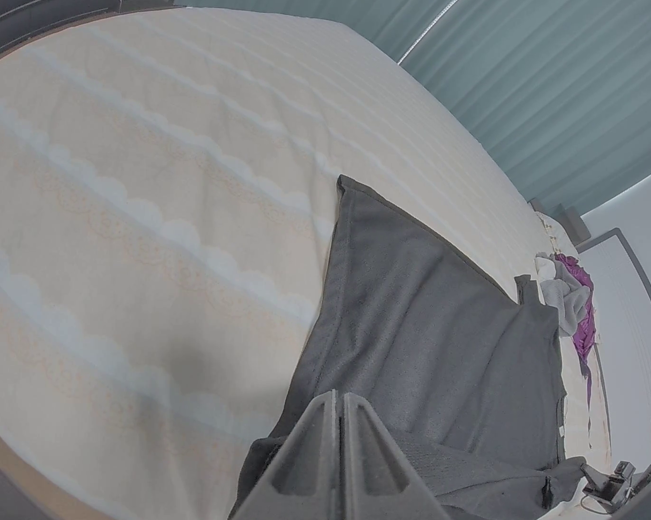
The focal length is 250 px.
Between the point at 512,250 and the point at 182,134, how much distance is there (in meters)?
0.65

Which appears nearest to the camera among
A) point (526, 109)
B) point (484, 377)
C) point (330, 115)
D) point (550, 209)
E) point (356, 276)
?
point (356, 276)

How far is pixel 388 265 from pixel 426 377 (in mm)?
103

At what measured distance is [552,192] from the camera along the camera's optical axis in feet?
4.47

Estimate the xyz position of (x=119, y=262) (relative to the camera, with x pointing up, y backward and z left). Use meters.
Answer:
(0.000, -0.112, 0.111)

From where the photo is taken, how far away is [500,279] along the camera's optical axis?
1.208 ft

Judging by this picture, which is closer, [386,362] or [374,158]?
[386,362]

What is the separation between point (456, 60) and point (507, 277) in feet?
4.47

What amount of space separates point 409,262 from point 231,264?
16.1cm

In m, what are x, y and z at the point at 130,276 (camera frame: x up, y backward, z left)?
(-0.008, -0.113, 0.104)

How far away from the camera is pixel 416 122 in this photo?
0.53 m

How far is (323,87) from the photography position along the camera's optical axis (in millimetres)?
350

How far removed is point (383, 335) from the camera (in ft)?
0.56

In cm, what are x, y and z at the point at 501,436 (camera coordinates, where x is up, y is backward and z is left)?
(-19.5, -19.5, -19.4)

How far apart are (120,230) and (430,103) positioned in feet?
3.56

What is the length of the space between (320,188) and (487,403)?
0.28 m

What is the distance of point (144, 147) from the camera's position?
0.15 m

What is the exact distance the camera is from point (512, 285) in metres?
0.40

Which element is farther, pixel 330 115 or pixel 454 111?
pixel 454 111

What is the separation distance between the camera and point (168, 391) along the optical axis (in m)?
0.10

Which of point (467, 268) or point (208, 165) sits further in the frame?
point (467, 268)

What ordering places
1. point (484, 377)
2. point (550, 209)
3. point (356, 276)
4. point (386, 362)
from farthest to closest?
1. point (550, 209)
2. point (484, 377)
3. point (356, 276)
4. point (386, 362)

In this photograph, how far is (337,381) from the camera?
0.14 metres
